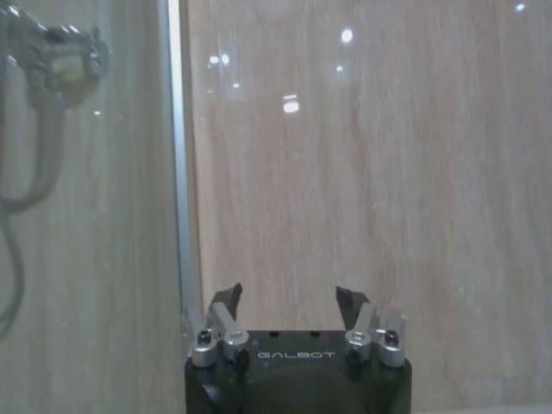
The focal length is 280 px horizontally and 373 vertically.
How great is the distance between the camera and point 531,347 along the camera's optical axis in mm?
382

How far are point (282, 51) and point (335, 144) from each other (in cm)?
15.3

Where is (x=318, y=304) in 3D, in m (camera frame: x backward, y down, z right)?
(-0.414, 0.105, 0.057)

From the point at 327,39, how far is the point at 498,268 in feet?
1.222

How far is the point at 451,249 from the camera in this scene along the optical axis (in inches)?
16.09

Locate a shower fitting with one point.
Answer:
(54, 60)

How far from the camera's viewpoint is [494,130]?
42.4 cm

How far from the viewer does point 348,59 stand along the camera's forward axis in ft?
1.521

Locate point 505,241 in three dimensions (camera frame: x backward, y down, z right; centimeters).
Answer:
(-40.1, 3.3, 32.8)

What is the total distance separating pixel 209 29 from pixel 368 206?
0.352m

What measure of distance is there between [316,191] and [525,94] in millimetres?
346

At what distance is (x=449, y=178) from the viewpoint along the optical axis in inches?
16.68

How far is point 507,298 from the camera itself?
0.390 metres

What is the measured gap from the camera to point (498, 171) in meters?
0.417

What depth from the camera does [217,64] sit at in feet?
1.554
